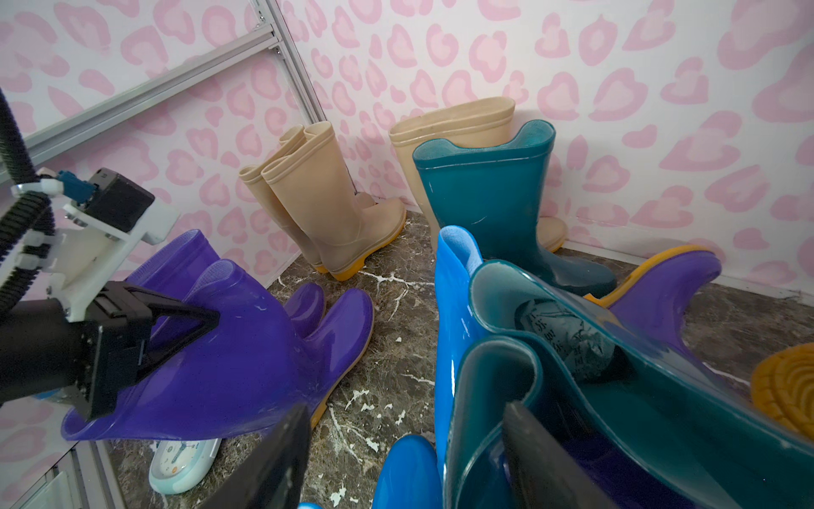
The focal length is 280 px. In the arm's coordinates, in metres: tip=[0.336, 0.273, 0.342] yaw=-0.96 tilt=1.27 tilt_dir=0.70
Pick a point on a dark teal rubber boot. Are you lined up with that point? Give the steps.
Dark teal rubber boot: pixel (484, 419)
Spot straight below the gripper: (441, 465)
Error right in the image: about 0.024 m
Error up in the image: about 0.015 m
Image right, in the arm's axes = (cos(yaw), sin(yaw)) = (cos(-0.96), sin(-0.96)) = (0.574, -0.819)
Image up, in the arm's axes = (-sin(yaw), cos(yaw)) = (0.819, 0.574)
Move = error right * image right + error up * image up = 0.024 * (0.574, -0.819) + 0.015 * (0.819, 0.574) = (0.026, -0.011) m
Goal = tip + move = (0.336, 0.273) + (0.026, -0.011) = (0.362, 0.262) m
Distance to move = sqrt(0.026^2 + (-0.011)^2) = 0.028 m
Lined up (within 0.02 m)? 0.028 >= 0.02, so no
